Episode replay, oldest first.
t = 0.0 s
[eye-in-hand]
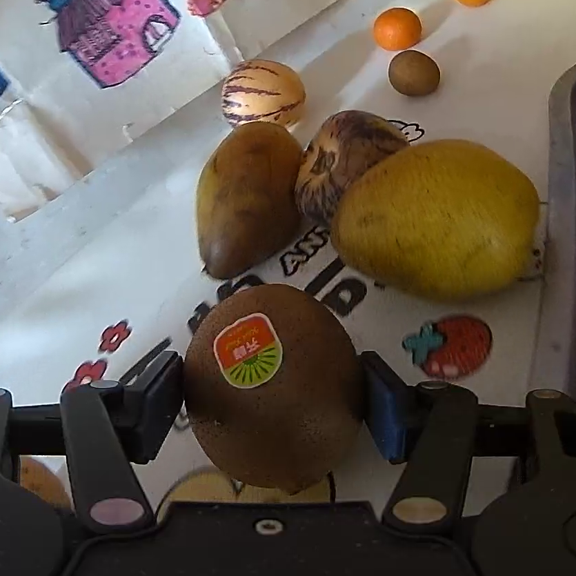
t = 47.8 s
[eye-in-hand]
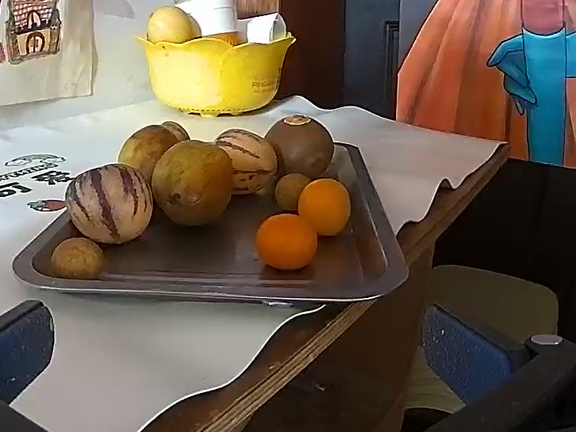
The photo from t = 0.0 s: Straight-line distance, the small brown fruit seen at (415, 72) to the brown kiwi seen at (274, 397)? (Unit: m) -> 0.220
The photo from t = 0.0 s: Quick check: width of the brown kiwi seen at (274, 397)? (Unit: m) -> 0.044
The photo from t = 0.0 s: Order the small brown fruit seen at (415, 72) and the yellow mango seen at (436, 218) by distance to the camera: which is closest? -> yellow mango
